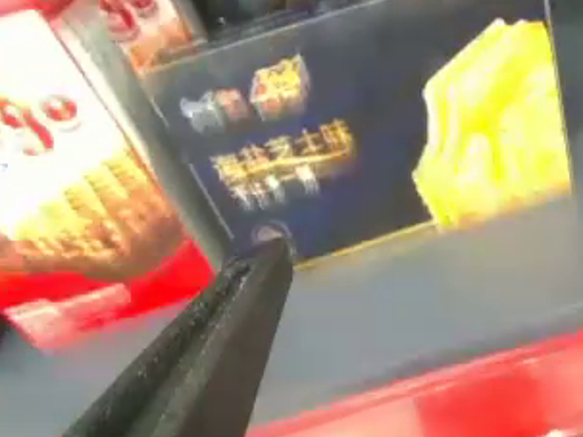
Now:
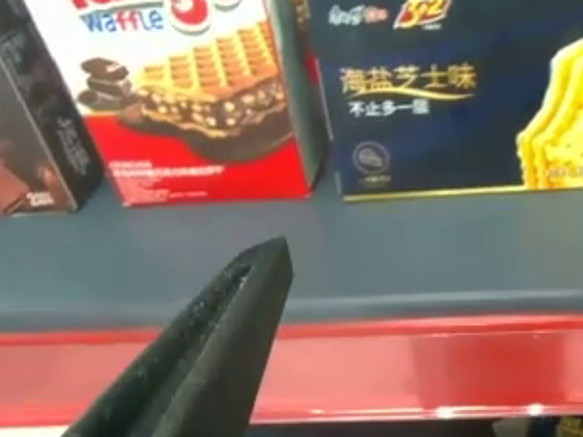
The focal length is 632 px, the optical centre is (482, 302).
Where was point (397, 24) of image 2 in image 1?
[252, 99]
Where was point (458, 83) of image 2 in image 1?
[335, 140]
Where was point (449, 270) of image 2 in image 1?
[375, 333]
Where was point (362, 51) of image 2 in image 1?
[226, 134]
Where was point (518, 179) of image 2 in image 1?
[427, 216]
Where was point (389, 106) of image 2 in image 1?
[272, 181]
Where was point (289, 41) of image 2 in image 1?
[153, 142]
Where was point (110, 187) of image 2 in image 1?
[15, 334]
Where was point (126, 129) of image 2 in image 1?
[10, 274]
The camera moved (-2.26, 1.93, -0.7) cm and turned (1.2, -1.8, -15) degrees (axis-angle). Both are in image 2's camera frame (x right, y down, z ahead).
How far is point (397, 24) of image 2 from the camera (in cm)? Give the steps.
Same point in image 1: (252, 99)
Lens distortion: small
With the camera's turn undone = (252, 99) rotated by (-1.2, 1.8, 15) degrees = (333, 66)
Shift in x = 333 - 397 = -64 px
Pixels from centre = 333 - 482 = -149 px
Depth = (focal length * move right - pixels from centre * move ahead) / shift = (632 * (-2.26) - (-149) * (-0.7)) / (-64) = (-1428.32 - 104.3) / (-64) = -1532.62 / (-64) = 23.9 cm
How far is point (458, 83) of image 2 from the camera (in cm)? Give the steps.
Same point in image 1: (335, 140)
Lens distortion: small
With the camera's turn undone = (335, 140) rotated by (-1.2, 1.8, 15) degrees = (401, 125)
Shift in x = 401 - 458 = -57 px
Pixels from centre = 401 - 482 = -81 px
Depth = (focal length * move right - pixels from centre * move ahead) / shift = (632 * (-2.26) - (-81) * (-0.7)) / (-57) = (-1428.32 - 56.7) / (-57) = -1485.02 / (-57) = 26.1 cm
